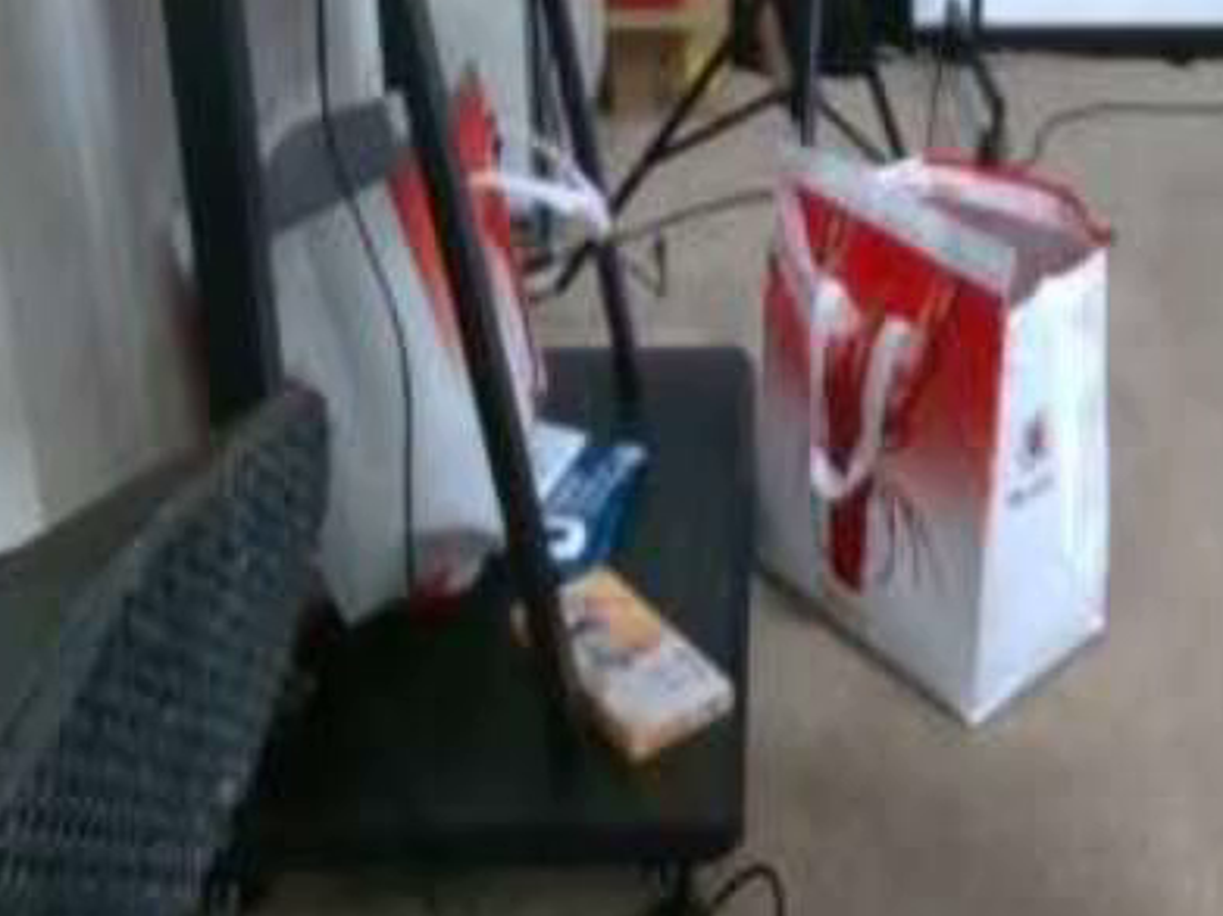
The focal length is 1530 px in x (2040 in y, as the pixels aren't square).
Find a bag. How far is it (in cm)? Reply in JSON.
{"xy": [930, 336], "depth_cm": 125.8}
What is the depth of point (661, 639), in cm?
121.4
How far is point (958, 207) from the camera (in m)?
1.359
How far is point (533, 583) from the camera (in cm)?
109.3
